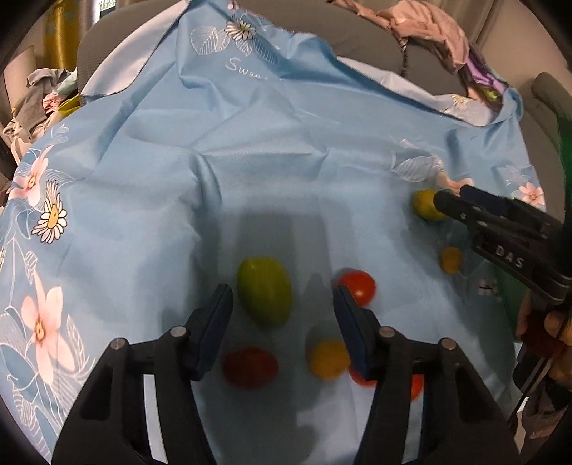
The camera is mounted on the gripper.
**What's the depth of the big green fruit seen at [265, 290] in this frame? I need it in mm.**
Approx. 117 millimetres.

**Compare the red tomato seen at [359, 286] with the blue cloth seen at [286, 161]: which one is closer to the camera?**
The red tomato.

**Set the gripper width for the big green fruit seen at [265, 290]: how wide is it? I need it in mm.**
Approx. 31 millimetres.

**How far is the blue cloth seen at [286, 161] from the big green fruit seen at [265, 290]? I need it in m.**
Approx. 0.111 metres.

